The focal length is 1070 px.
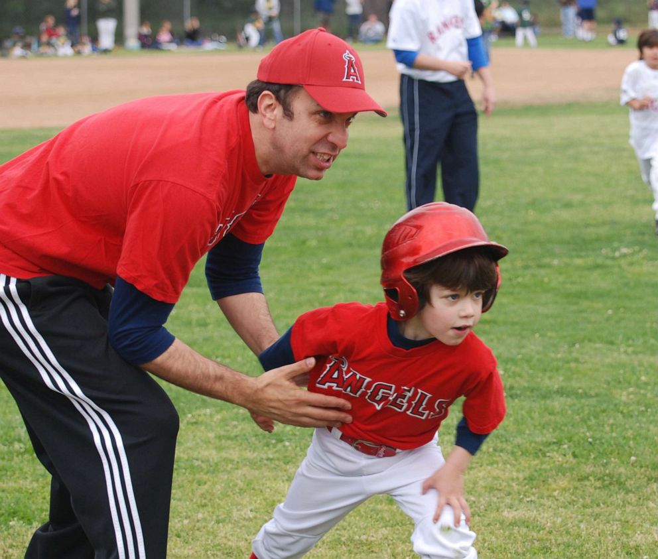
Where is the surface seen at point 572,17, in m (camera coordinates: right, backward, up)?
(10.46, -45.84, 11.24)

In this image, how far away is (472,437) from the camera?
3240 millimetres

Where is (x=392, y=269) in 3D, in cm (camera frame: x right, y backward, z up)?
(19, -314, 3)

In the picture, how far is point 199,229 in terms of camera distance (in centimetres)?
299

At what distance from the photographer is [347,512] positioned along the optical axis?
11.4 feet

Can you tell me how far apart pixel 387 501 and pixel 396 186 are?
29.3 feet

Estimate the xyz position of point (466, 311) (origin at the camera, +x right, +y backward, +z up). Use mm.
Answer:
(393, -3049, -93)

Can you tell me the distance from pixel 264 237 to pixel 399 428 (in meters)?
0.92

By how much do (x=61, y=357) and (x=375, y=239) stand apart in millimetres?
7191

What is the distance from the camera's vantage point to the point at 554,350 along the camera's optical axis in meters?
6.69

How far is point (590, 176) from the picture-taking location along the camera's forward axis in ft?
45.2

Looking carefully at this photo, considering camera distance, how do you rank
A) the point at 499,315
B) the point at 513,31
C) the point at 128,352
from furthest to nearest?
1. the point at 513,31
2. the point at 499,315
3. the point at 128,352

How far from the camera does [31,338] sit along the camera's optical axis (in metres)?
3.15

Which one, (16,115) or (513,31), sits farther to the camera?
(513,31)

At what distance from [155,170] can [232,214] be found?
0.36 meters

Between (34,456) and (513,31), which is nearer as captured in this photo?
(34,456)

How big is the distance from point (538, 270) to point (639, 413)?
11.5ft

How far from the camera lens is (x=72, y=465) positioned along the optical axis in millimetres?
3156

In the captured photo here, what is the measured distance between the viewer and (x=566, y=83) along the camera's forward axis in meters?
27.5

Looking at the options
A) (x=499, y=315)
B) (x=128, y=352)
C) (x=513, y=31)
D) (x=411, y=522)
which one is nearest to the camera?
(x=128, y=352)

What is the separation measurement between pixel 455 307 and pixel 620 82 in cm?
2592

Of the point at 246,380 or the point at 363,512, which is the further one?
the point at 363,512

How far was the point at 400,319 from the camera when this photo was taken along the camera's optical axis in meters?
3.16
